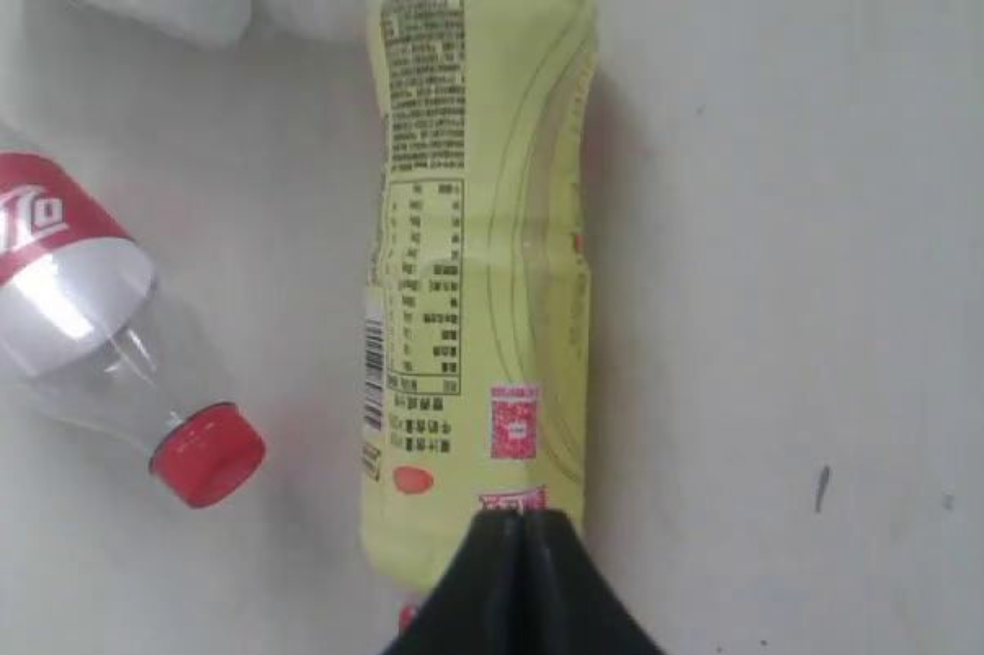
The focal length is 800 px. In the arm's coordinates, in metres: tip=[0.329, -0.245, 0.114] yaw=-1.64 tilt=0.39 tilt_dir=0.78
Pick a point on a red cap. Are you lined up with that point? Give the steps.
Red cap: at (216, 450)
Going straight down, the gripper lands at: (655, 416)
Offset right in the picture ~ -0.132 m
Offset up in the picture ~ -0.012 m
Picture right, in the arm's axes = (cos(yaw), sin(yaw)) = (cos(-1.64), sin(-1.64)) = (-0.069, -0.998)
Picture up, in the arm's axes = (-sin(yaw), cos(yaw)) = (0.998, -0.069)
Move = offset right * picture right + offset up * picture up = -0.132 * (-0.069, -0.998) + (-0.012) * (0.998, -0.069) = (-0.003, 0.133) m
Target = tip + move = (0.329, -0.245) + (-0.003, 0.133) = (0.326, -0.112) m
Distance to move = sqrt((-0.003)**2 + 0.133**2) = 0.133 m
Lined up (within 0.02 m)? 0.133 >= 0.02, so no
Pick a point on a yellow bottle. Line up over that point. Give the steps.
Yellow bottle: at (478, 281)
Going straight down, the gripper lands at: (655, 416)
Offset right in the picture ~ -0.036 m
Offset up in the picture ~ 0.042 m
Picture right, in the arm's axes = (cos(yaw), sin(yaw)) = (cos(-1.64), sin(-1.64)) = (-0.069, -0.998)
Picture up, in the arm's axes = (-sin(yaw), cos(yaw)) = (0.998, -0.069)
Move = offset right * picture right + offset up * picture up = -0.036 * (-0.069, -0.998) + 0.042 * (0.998, -0.069) = (0.044, 0.033) m
Target = tip + move = (0.329, -0.245) + (0.044, 0.033) = (0.373, -0.212) m
Distance to move = sqrt(0.044**2 + 0.033**2) = 0.055 m
Lined up already (within 0.02 m)? 0.055 >= 0.02, so no
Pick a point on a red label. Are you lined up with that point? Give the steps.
Red label: at (49, 213)
Going straight down, the gripper lands at: (655, 416)
Offset right in the picture ~ -0.194 m
Offset up in the picture ~ 0.062 m
Picture right, in the arm's axes = (cos(yaw), sin(yaw)) = (cos(-1.64), sin(-1.64)) = (-0.069, -0.998)
Picture up, in the arm's axes = (-sin(yaw), cos(yaw)) = (0.998, -0.069)
Move = offset right * picture right + offset up * picture up = -0.194 * (-0.069, -0.998) + 0.062 * (0.998, -0.069) = (0.075, 0.189) m
Target = tip + move = (0.329, -0.245) + (0.075, 0.189) = (0.404, -0.056) m
Distance to move = sqrt(0.075**2 + 0.189**2) = 0.203 m
Lined up (within 0.02 m)? 0.203 >= 0.02, so no
